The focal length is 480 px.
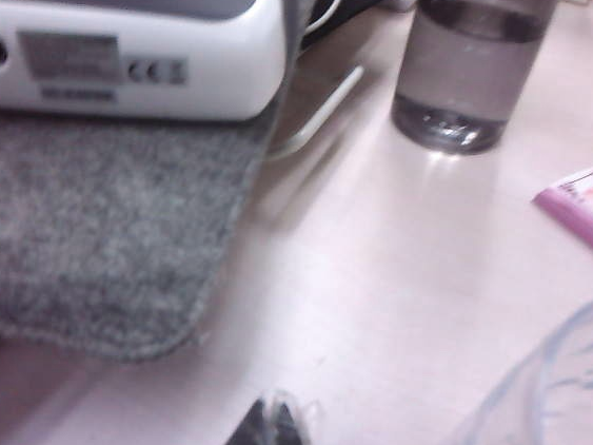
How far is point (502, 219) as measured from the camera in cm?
24.4

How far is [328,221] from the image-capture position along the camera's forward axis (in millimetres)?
235

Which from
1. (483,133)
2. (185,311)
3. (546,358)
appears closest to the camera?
(185,311)

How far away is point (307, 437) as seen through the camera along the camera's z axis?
0.16 meters

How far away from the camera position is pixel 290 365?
18.0 centimetres

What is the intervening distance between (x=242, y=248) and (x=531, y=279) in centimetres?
13.3

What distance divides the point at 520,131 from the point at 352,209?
0.14 meters

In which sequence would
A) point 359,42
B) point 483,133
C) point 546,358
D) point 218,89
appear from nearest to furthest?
1. point 218,89
2. point 546,358
3. point 483,133
4. point 359,42

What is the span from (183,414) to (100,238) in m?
0.07

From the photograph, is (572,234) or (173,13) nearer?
(173,13)

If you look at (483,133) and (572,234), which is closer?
(572,234)

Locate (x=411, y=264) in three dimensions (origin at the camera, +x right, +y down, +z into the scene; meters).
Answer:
(0.053, 0.019, 0.218)

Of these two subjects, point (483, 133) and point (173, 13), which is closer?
point (173, 13)

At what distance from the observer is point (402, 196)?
0.25m

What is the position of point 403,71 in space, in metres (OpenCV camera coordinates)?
(0.063, -0.088, 0.277)

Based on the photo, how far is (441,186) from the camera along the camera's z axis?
0.26 meters

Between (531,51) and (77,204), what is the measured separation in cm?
23.0

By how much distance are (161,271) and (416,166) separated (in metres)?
0.18

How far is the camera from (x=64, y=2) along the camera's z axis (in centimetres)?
13.4

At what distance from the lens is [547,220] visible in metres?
0.24

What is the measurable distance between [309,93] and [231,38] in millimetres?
181

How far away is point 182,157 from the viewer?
153mm

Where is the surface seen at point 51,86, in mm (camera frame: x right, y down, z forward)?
(-73, -40, 145)
